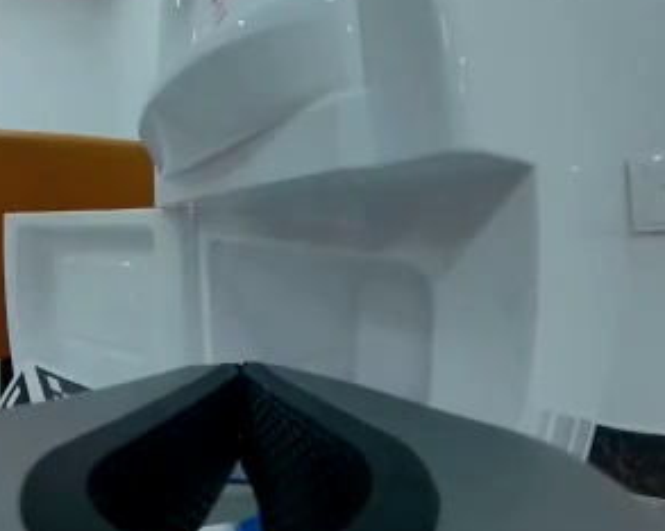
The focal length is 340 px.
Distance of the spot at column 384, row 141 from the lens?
roughly 0.092 m
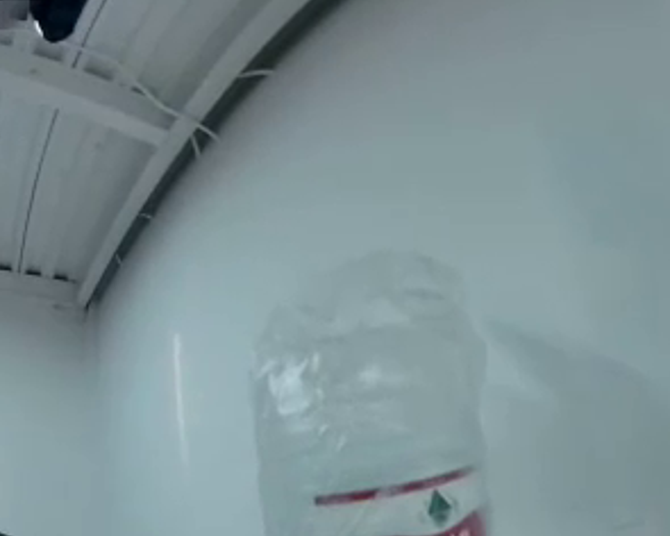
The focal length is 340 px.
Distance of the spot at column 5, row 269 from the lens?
roughly 2.049 m
